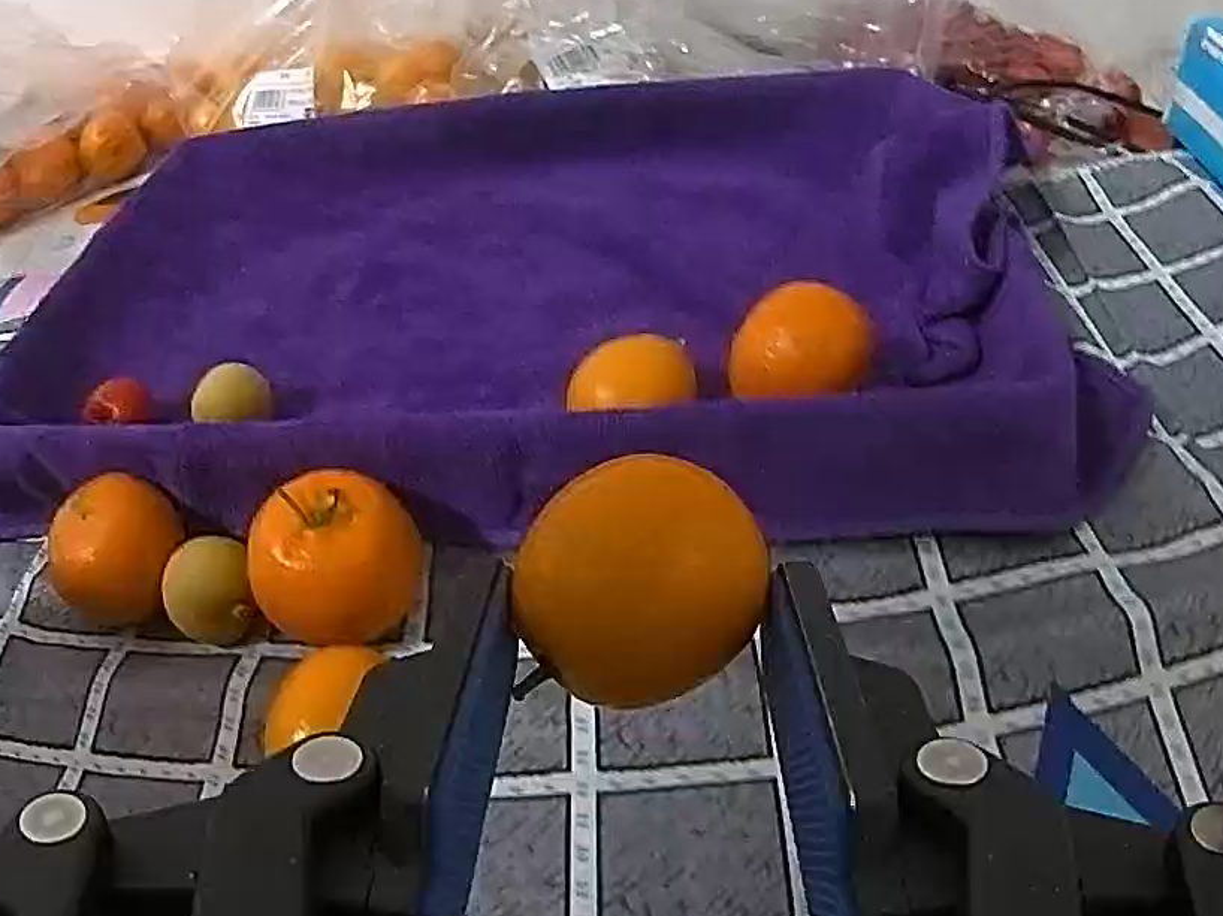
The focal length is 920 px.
Pulled directly away from the camera, would the small red fruit at x=118, y=398 lead the way ahead of the rounder orange at x=642, y=574? yes
Excluding the object nearer the left edge of the view, which one remains, the rounder orange at x=642, y=574 or the small red fruit at x=118, y=398? the rounder orange
If the rounder orange at x=642, y=574 were shoved straight away from the small red fruit at x=118, y=398, which way would it slide in the camera's view, right or left? right
In pixel coordinates where y counts downward from the top row, which of the small red fruit at x=118, y=398 or the rounder orange at x=642, y=574 has the larger y value? the rounder orange
Hooking the purple towel at x=417, y=271 and towing it rightward across the picture would take it which way, toward the centre or away from the centre? toward the centre
